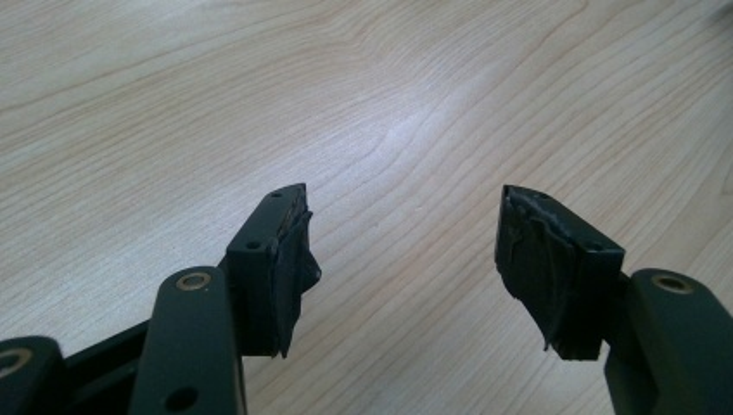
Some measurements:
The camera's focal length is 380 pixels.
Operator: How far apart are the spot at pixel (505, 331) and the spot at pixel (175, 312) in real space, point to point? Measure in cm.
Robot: Approx. 13.5 centimetres
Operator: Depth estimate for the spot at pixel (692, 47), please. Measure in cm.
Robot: Approx. 22.6 centimetres
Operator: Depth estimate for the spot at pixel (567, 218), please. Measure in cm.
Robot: Approx. 8.0 centimetres
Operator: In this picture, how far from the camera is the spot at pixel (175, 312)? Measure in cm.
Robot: Approx. 6.2 centimetres
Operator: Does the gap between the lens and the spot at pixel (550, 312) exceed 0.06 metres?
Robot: Yes
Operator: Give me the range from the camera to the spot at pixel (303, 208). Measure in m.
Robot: Approx. 0.097 metres
